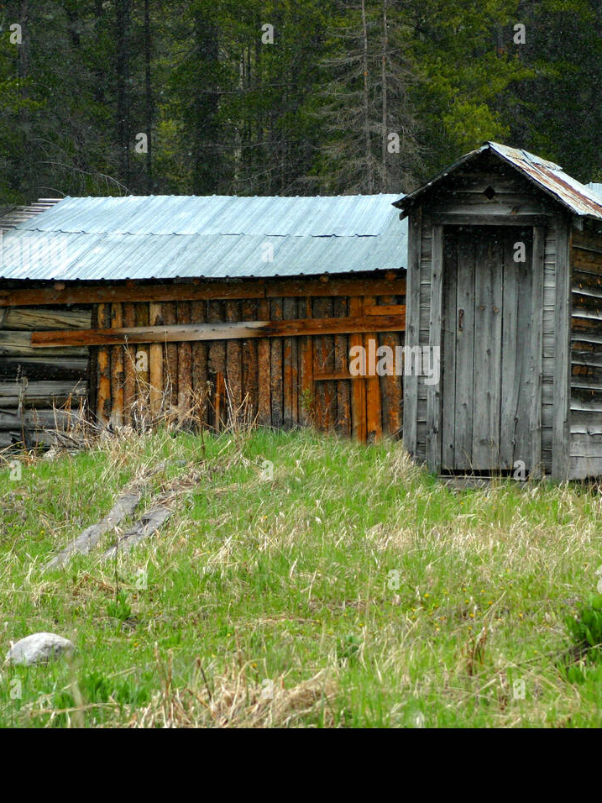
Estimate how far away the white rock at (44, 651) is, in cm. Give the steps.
Edge pixels: (6, 660), (73, 643)
Physical size ~ 35.0 cm
Apparent size = sqrt((73 - 6)**2 + (660 - 643)**2) = 69 px
Focal length ~ 1940 px
Depth = focal length * physical size / apparent size = 1940 * 35.0 / 69 = 984.1 cm
